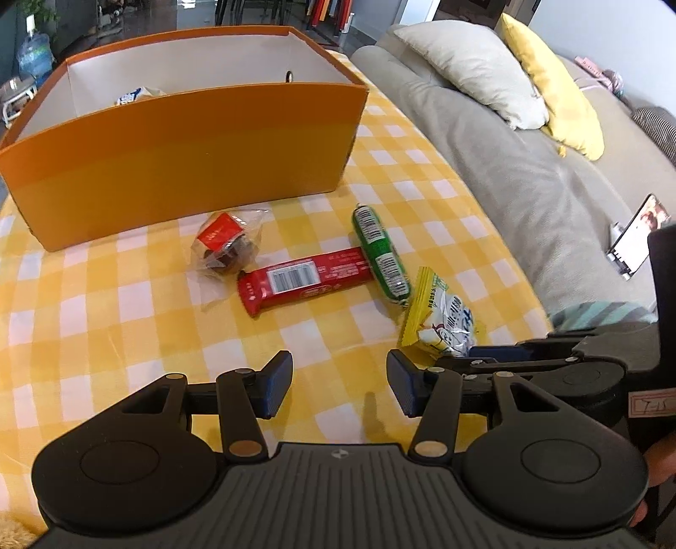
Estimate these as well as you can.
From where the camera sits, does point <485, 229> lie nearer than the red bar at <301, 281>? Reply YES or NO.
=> NO.
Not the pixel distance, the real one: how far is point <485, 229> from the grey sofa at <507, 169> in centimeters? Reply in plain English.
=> The actual distance between point <485, 229> and the grey sofa at <507, 169> is close to 26.5 centimeters.
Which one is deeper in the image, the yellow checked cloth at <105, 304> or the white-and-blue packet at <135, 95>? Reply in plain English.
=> Comparing the white-and-blue packet at <135, 95> with the yellow checked cloth at <105, 304>, the object at greater depth is the white-and-blue packet.
